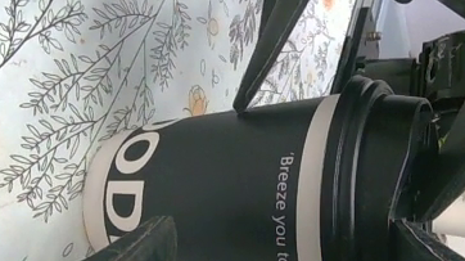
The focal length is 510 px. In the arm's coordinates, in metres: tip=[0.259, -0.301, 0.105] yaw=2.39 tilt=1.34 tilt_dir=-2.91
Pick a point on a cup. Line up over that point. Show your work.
Cup: at (280, 196)
Spot straight below the gripper: (282, 230)
Error right in the image ≈ 0.001 m
Error up in the image ≈ 0.011 m
Image right, in the arm's axes = (cos(yaw), sin(yaw)) = (cos(2.39), sin(2.39)) = (-0.731, 0.683)
Image up, in the arm's axes = (-sin(yaw), cos(yaw)) = (-0.683, -0.731)
Move = error right · image right + error up · image up = 0.001 · (-0.731, 0.683) + 0.011 · (-0.683, -0.731) = (-0.008, -0.007) m
Target = tip + move = (0.259, -0.301) + (-0.008, -0.007) = (0.251, -0.308) m
Distance to move = √((-0.008)² + (-0.007)²) = 0.011 m
Lined up before the move (within 0.02 m)? 0.011 < 0.02, so yes
